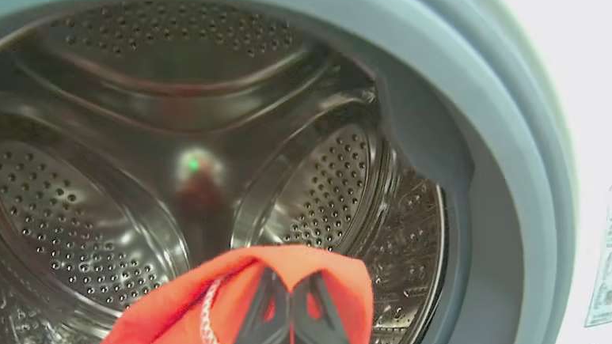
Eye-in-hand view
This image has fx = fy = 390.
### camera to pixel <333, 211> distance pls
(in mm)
489 millimeters

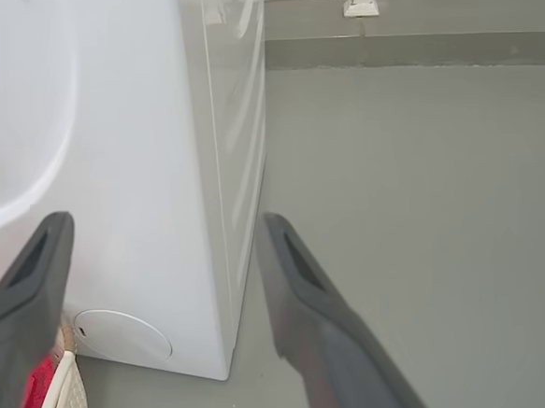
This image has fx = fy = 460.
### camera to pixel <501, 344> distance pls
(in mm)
533 millimeters

